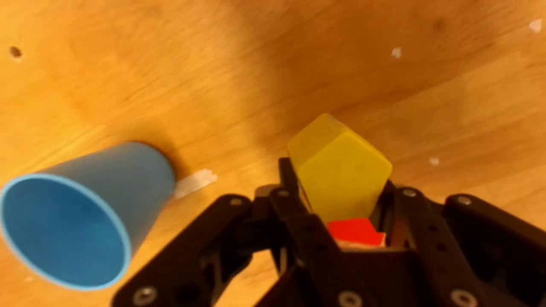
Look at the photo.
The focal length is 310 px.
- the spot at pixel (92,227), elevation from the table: 4 cm
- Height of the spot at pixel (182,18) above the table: 0 cm
